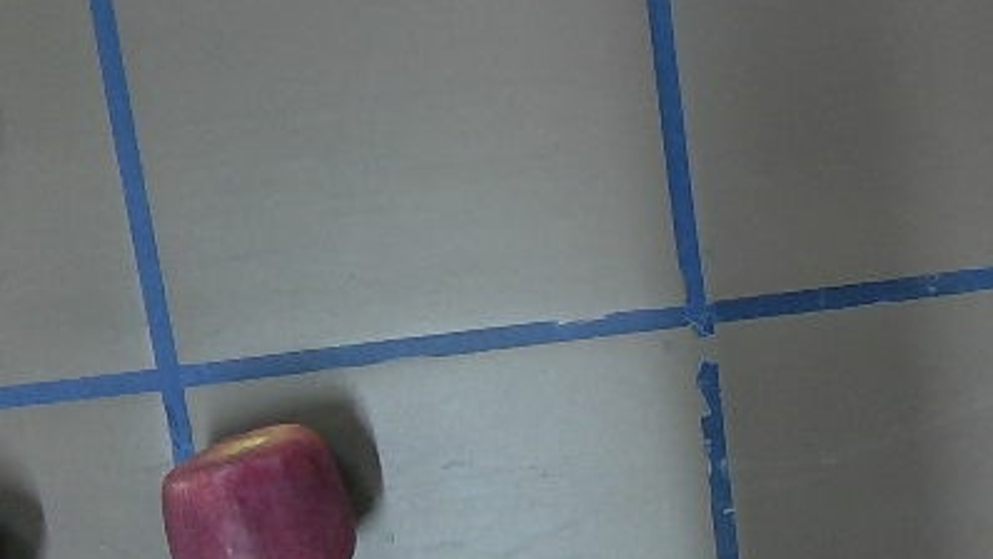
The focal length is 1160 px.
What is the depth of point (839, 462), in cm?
52.1
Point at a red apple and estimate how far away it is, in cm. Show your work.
Position in the image: (258, 512)
Edge pixels: (171, 548), (346, 490)
Size in the image = sqrt((346 - 171)^2 + (548 - 490)^2) = 184 px
Actual size: about 7.2 cm
Distance from the camera = focal length * actual size / size in the image = 1160 * 7.2 / 184 = 45.4 cm
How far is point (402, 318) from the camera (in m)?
0.514
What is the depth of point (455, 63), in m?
0.500
